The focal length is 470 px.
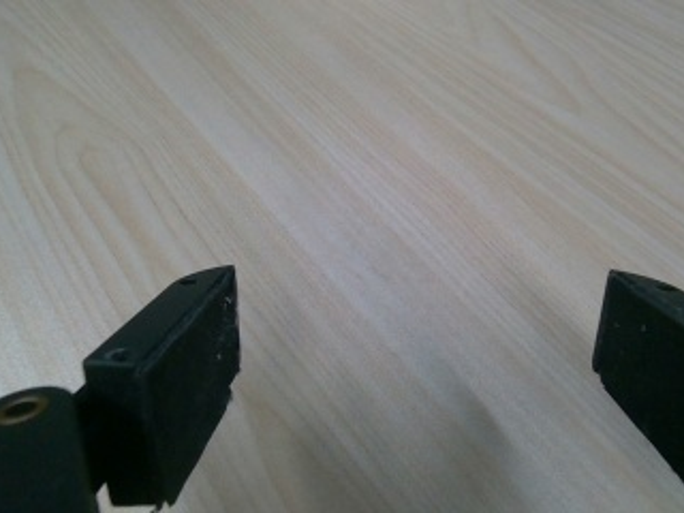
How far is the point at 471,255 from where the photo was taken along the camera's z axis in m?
0.15

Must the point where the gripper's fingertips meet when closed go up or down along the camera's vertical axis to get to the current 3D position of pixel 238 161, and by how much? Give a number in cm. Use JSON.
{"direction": "up", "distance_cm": 3.9}

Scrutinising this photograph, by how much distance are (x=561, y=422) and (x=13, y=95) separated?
0.21 meters

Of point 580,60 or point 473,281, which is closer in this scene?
point 473,281

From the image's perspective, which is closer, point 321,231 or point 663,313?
point 663,313

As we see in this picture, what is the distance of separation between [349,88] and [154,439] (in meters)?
0.15

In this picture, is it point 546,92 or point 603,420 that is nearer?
point 603,420

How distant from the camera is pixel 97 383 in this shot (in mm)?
64

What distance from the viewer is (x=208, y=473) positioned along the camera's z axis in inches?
4.48

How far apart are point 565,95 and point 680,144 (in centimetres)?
4.8

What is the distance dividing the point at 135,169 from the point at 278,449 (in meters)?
0.10

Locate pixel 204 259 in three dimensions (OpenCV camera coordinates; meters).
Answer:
(-0.041, 0.001, 0.143)

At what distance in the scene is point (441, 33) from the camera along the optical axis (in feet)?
0.66

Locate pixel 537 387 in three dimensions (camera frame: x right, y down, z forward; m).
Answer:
(0.054, 0.036, 0.125)

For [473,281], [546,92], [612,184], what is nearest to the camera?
[473,281]

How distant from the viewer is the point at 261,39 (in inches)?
7.66

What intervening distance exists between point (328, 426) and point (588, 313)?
0.09m

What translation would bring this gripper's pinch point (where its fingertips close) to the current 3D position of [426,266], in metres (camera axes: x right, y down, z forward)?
(0.010, -0.003, 0.032)

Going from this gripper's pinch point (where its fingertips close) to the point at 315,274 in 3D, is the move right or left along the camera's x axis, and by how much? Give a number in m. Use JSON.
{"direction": "left", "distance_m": 0.024}

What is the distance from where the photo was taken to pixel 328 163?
0.534 ft

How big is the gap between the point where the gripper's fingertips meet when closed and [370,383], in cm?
3.2

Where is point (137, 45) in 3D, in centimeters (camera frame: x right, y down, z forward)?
(-8.1, -8.4, 18.9)

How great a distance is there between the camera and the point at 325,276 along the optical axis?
0.14 m

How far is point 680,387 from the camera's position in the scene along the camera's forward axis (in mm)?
70

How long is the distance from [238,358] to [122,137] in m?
0.10

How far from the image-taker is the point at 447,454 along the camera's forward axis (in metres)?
0.12

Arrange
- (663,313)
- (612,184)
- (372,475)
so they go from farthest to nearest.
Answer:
(612,184)
(372,475)
(663,313)
